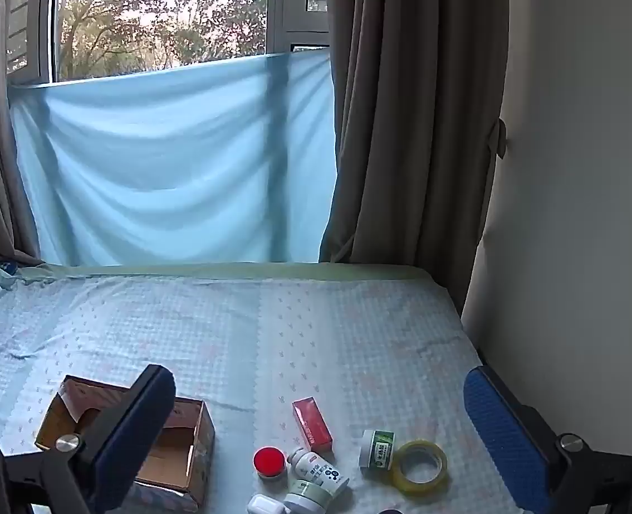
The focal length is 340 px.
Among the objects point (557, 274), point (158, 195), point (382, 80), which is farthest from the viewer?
point (158, 195)

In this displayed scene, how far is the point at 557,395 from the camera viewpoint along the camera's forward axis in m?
0.583

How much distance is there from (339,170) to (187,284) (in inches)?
20.83

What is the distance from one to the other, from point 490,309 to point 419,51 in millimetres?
749

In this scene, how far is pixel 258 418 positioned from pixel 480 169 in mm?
836

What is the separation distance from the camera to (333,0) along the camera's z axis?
0.709 metres

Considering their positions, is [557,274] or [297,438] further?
[557,274]

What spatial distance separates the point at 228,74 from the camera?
934 millimetres

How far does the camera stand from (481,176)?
86.4cm

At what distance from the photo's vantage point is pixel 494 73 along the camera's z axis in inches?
28.85

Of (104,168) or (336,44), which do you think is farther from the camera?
(104,168)

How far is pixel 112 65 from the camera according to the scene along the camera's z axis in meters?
0.895

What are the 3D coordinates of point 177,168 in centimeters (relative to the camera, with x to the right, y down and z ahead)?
(-46.9, -30.5, 106.9)

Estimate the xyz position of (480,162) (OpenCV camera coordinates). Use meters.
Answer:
(0.454, -0.266, 0.847)

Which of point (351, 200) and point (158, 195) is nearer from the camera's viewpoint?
point (351, 200)

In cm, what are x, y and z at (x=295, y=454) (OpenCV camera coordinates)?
(-3.5, 32.8, 50.2)

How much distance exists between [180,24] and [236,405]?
111.9cm

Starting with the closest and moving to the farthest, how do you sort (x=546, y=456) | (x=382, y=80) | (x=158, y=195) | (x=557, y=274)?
(x=546, y=456)
(x=557, y=274)
(x=382, y=80)
(x=158, y=195)

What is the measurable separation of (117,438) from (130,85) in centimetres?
118.5

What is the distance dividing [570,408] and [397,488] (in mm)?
424

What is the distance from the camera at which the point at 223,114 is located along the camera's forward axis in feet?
3.266

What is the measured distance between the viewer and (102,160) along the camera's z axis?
102.3 cm

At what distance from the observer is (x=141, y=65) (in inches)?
35.84
